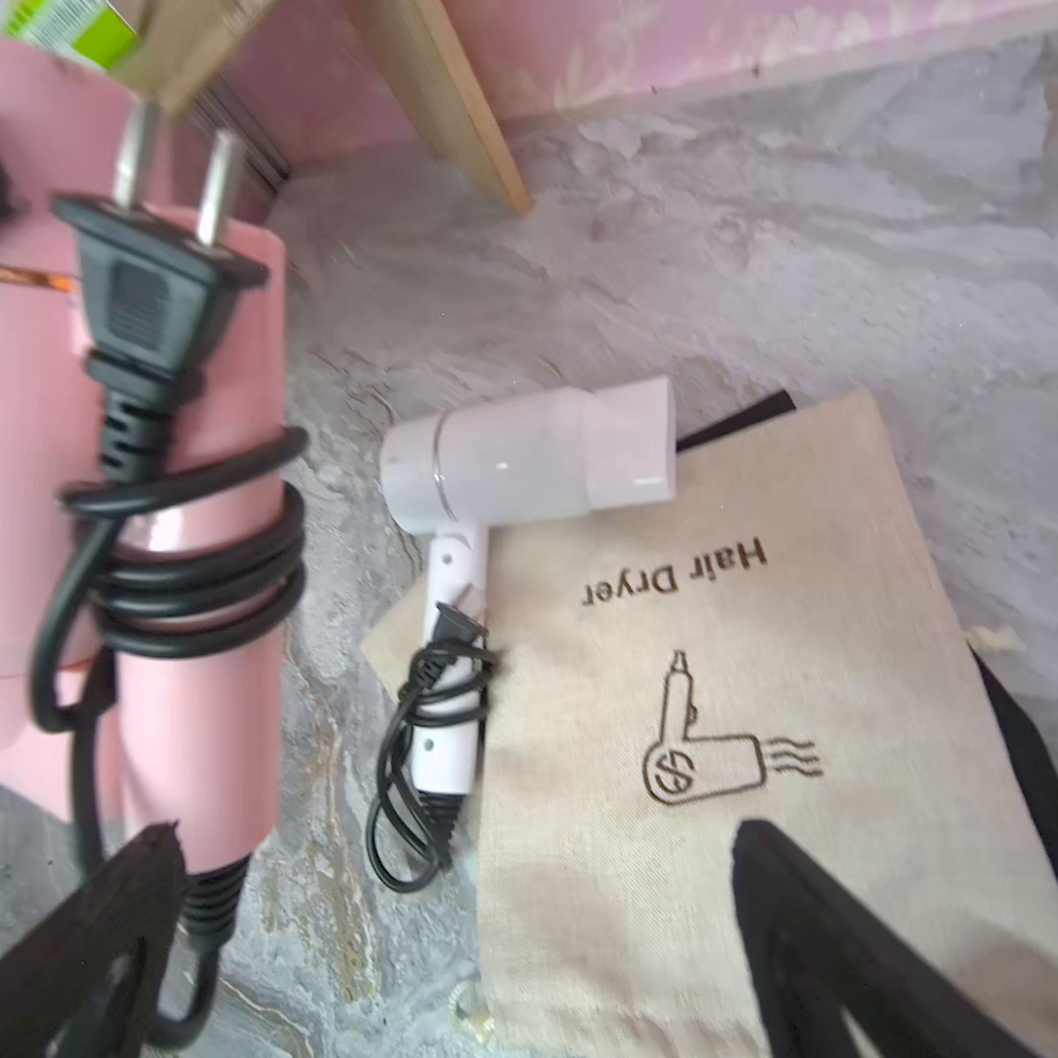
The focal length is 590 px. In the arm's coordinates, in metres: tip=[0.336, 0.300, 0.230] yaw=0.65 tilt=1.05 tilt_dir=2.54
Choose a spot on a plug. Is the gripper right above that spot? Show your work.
Plug: at (167, 280)
Spot straight below the gripper: (679, 864)
Error right in the image ≈ -0.027 m
Error up in the image ≈ 0.083 m
Image right, in the arm's axes = (cos(yaw), sin(yaw)) = (cos(0.65), sin(0.65)) = (0.796, 0.605)
Image up, in the arm's axes = (-sin(yaw), cos(yaw)) = (-0.605, 0.796)
Move = error right · image right + error up · image up = -0.027 · (0.796, 0.605) + 0.083 · (-0.605, 0.796) = (-0.072, 0.050) m
Goal = tip + move = (0.336, 0.300) + (-0.072, 0.050) = (0.264, 0.350) m
Length of the move = √((-0.072)² + 0.050²) = 0.088 m
Lined up (within 0.02 m)? 0.088 ≥ 0.02, so no
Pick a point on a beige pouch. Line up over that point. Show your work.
Beige pouch: at (738, 670)
Spot straight below the gripper: (679, 864)
Error right in the image ≈ 0.037 m
Error up in the image ≈ 0.070 m
Image right, in the arm's axes = (cos(yaw), sin(yaw)) = (cos(0.65), sin(0.65)) = (0.796, 0.605)
Image up, in the arm's axes = (-sin(yaw), cos(yaw)) = (-0.605, 0.796)
Move = error right · image right + error up · image up = 0.037 · (0.796, 0.605) + 0.070 · (-0.605, 0.796) = (-0.013, 0.078) m
Goal = tip + move = (0.336, 0.300) + (-0.013, 0.078) = (0.323, 0.378) m
Length of the move = √((-0.013)² + 0.078²) = 0.079 m
Lined up before moving (within 0.02 m)? 0.079 ≥ 0.02, so no
